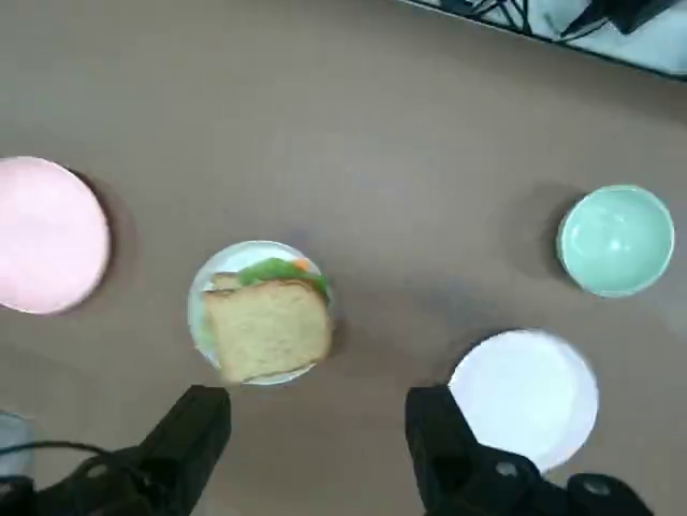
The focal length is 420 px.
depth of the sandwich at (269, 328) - 18.7 inches.
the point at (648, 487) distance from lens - 20.8 inches.
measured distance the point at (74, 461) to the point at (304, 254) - 17.5 inches.
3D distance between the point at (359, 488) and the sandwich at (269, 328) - 10.4 inches.
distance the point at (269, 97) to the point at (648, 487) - 27.2 inches.
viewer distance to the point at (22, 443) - 22.7 inches.
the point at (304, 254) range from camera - 20.9 inches.
